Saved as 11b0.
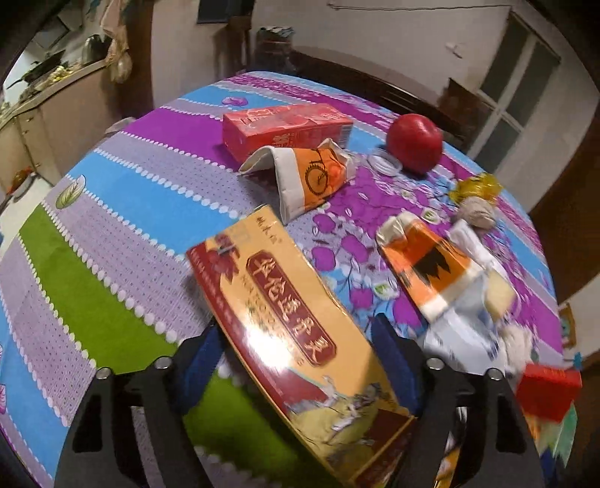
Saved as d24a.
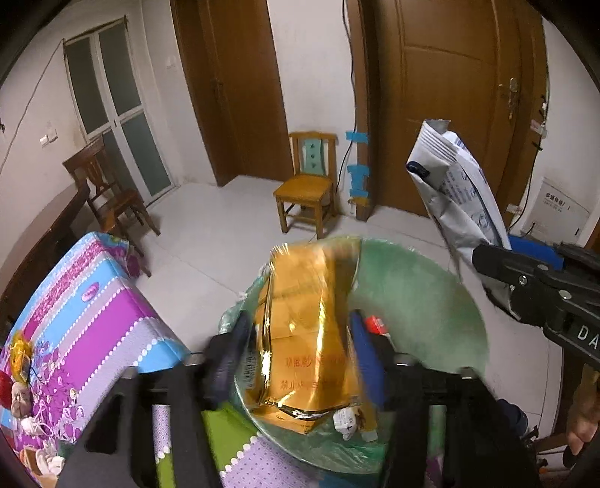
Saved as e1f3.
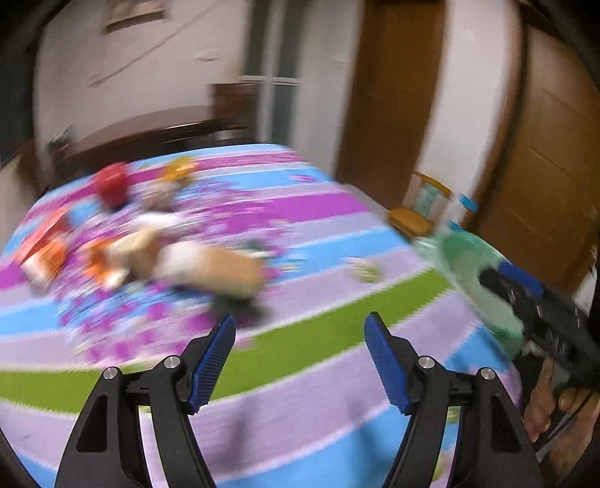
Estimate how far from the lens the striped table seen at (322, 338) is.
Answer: 18.8 centimeters
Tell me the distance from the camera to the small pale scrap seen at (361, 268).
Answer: 26.1 centimeters
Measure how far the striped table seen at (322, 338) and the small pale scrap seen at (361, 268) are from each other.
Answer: 10.6 centimeters
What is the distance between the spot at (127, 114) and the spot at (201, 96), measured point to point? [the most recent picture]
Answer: 77.9 centimeters
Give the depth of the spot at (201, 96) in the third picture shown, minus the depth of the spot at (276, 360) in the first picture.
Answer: 163.6 centimeters
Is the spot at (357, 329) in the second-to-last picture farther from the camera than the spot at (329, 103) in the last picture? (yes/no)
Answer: No
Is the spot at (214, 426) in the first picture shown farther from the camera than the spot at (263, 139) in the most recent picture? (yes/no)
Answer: No
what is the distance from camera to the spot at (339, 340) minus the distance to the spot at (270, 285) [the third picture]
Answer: -3.9 centimeters
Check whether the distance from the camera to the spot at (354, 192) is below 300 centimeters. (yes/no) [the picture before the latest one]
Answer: Yes
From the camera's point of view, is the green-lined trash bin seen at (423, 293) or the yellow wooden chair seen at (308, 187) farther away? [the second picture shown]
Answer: The yellow wooden chair
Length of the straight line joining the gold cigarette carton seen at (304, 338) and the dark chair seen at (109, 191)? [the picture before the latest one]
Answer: 245.9 centimeters
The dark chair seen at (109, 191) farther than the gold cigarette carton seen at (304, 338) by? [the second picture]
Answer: 149.8 centimeters
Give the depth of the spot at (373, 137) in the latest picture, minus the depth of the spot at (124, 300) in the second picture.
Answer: 176.7 centimeters
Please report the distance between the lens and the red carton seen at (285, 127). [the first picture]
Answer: 19.8 centimeters
